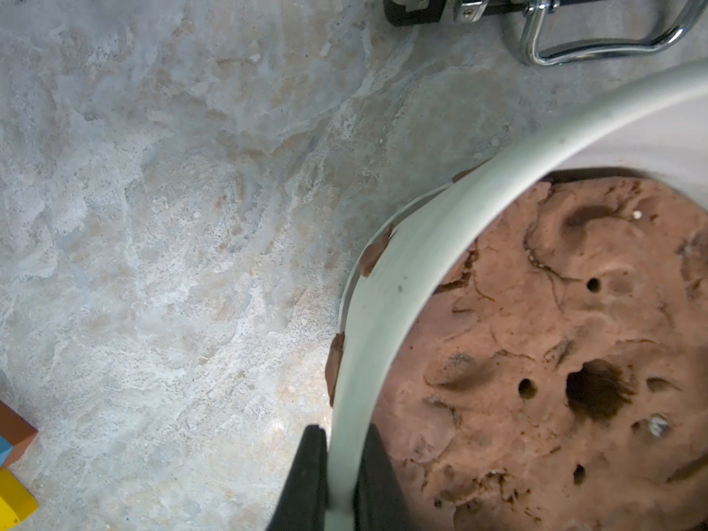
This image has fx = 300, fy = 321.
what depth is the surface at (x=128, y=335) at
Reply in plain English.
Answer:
Looking through the camera, the surface at (x=128, y=335) is about 24.2 cm away.
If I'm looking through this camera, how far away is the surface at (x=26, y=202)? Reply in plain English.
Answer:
The distance from the camera to the surface at (x=26, y=202) comes out to 23.6 cm.
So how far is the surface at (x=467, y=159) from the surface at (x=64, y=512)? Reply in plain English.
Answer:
The distance separating the surface at (x=467, y=159) and the surface at (x=64, y=512) is roughly 45.0 cm.
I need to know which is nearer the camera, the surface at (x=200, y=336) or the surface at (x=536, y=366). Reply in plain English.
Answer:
Looking at the surface at (x=200, y=336) and the surface at (x=536, y=366), what sits nearer the lens is the surface at (x=536, y=366).
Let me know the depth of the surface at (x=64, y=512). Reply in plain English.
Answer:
The range from the camera to the surface at (x=64, y=512) is 25.4 cm.
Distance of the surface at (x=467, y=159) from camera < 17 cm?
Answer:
no
